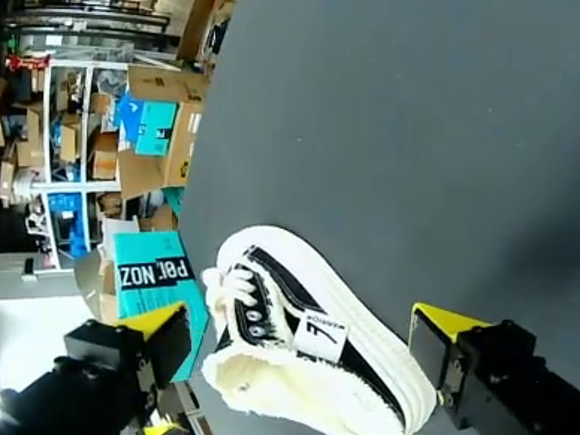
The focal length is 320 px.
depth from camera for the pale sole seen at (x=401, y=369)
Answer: Looks like 18.9 centimetres.
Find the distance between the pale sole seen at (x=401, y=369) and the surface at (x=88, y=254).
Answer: They're about 273.4 centimetres apart.
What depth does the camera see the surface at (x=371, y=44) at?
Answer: It's 21.1 centimetres away.
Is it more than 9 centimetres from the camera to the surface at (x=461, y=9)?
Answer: Yes
